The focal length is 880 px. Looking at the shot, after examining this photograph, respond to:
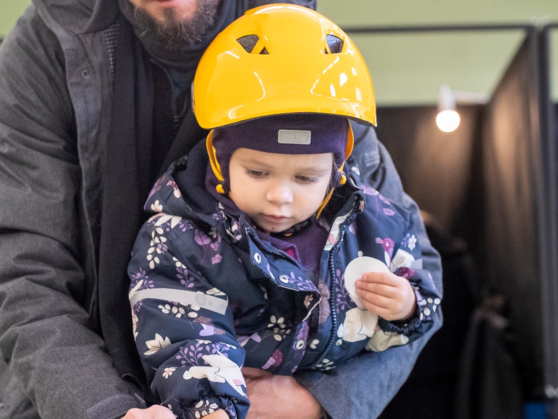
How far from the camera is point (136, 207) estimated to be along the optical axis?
1077 millimetres

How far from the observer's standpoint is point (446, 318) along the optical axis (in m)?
2.75

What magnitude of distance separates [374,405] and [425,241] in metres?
0.23

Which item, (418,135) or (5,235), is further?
(418,135)

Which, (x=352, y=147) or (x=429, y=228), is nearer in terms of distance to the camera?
(x=352, y=147)

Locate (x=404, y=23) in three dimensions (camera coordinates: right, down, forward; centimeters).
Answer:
(30, -44, 206)

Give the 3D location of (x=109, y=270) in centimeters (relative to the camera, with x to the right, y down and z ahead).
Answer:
(-20, 7, 105)

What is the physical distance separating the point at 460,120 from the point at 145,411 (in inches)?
93.5

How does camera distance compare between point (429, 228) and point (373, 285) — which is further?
point (429, 228)

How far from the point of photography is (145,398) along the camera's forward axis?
1009 millimetres

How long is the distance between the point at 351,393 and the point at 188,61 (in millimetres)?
461

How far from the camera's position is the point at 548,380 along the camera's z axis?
230 cm

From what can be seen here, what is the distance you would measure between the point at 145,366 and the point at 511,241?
1978 mm

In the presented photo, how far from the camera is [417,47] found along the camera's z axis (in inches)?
175

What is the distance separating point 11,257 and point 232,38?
0.37 meters

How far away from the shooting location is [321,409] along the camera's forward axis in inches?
39.4

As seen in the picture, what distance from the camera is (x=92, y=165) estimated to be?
1091mm

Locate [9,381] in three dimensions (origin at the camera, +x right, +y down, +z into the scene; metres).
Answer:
(-0.34, 0.22, 1.13)

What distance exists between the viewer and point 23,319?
3.35ft

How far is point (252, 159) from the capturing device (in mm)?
983

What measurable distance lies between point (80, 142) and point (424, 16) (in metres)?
1.04
